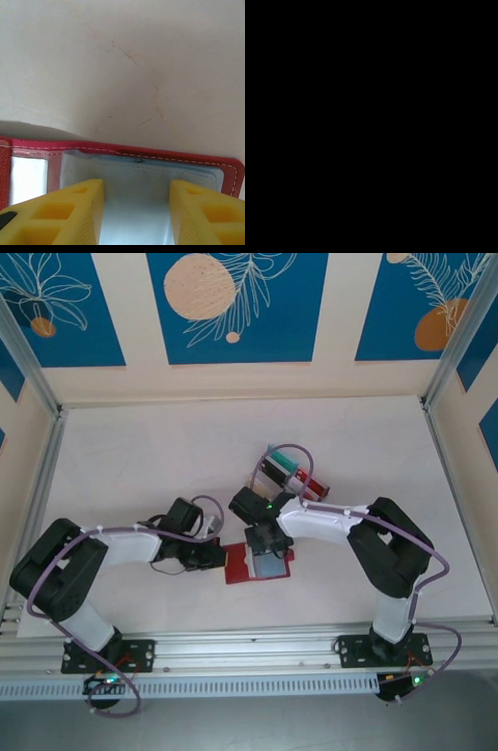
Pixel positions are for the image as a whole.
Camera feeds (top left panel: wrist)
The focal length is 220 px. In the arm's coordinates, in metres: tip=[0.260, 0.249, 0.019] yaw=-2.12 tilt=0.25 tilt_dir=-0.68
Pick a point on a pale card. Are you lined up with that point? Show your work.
Pale card: pixel (141, 164)
Going straight down, the gripper lands at: (137, 189)
Error right in the image: about 0.002 m
Error up in the image: about 0.010 m
Image right, in the arm's axes = (cos(yaw), sin(yaw)) = (cos(-2.12), sin(-2.12)) = (-0.522, -0.853)
Image up, in the arm's axes = (-sin(yaw), cos(yaw)) = (0.853, -0.522)
Move = error right * image right + error up * image up = 0.002 * (-0.522, -0.853) + 0.010 * (0.853, -0.522) = (0.007, -0.007) m
Target = tip + move = (0.260, 0.249) + (0.007, -0.007) = (0.267, 0.242) m
Length of the move = sqrt(0.007^2 + (-0.007)^2) = 0.010 m
Lined up (within 0.02 m)? 0.010 < 0.02, so yes
